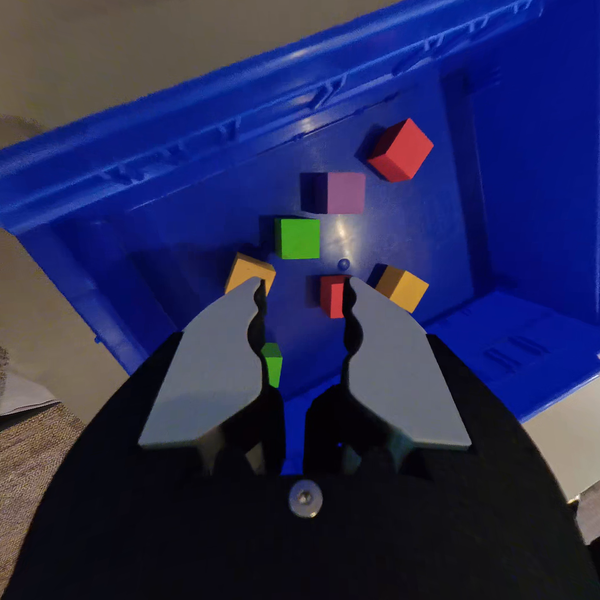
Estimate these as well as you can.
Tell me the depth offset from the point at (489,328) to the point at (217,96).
-14.3 centimeters

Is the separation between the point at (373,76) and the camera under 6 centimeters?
no

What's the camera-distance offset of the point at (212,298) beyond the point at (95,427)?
13.9 centimeters

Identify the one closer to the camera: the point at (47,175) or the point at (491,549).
the point at (491,549)

